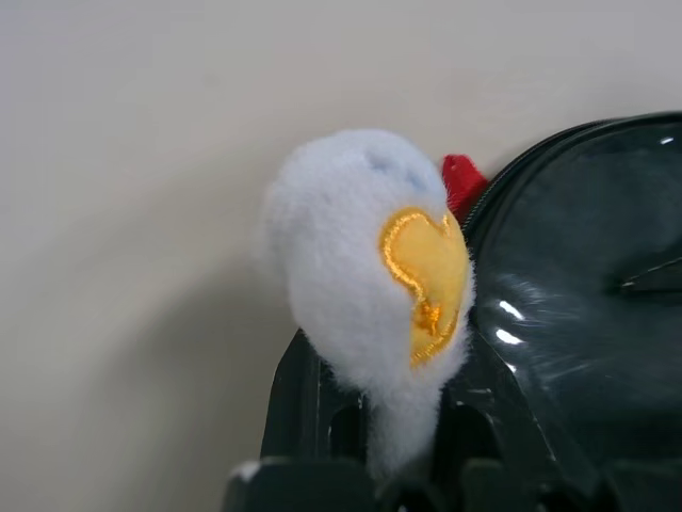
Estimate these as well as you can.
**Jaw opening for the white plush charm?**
about 3.0 centimetres

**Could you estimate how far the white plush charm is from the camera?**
about 5.8 centimetres

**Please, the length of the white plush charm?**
about 4.9 centimetres

